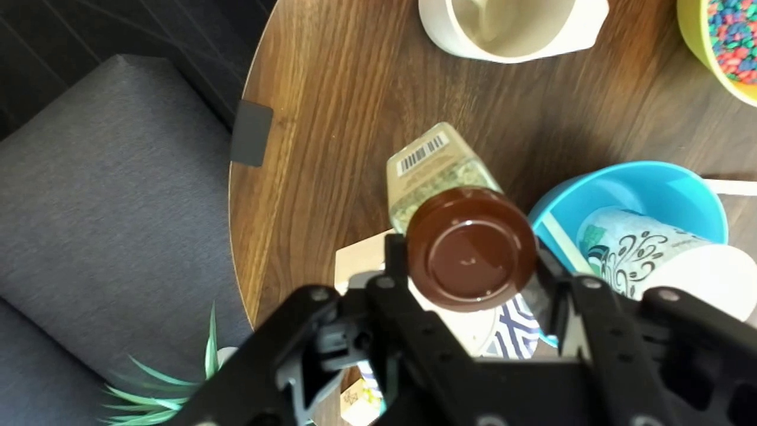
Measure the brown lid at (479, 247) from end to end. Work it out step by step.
Physical size ≈ 4.4 cm
Endpoints: (408, 253), (535, 243)
Apparent size = √((535 − 408)² + (253 − 243)²) = 127 px
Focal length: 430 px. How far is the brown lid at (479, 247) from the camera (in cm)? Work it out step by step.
Depth = focal length × physical size ÷ apparent size = 430 × 4.4 ÷ 127 = 14.9 cm
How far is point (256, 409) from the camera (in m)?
0.081
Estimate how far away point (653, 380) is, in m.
0.080
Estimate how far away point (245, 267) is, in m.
0.395
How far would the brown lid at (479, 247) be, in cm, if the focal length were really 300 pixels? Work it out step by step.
Depth = focal length × physical size ÷ apparent size = 300 × 4.4 ÷ 127 = 10.4 cm
